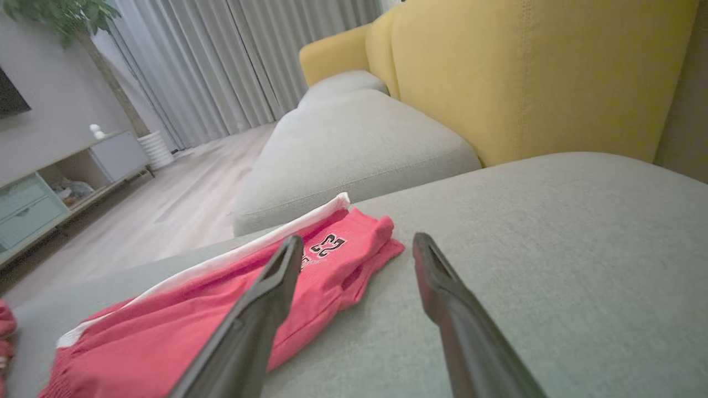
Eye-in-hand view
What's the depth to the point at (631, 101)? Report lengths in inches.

I'd say 17.0 in.

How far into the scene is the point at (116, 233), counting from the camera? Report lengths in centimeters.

I'd say 165.2 cm.

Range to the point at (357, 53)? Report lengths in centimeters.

It's roughly 234.8 cm from the lens.

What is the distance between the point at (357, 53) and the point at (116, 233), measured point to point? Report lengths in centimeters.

About 226.1 cm apart.

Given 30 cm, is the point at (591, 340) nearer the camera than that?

Yes

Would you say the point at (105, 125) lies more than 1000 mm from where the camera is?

Yes

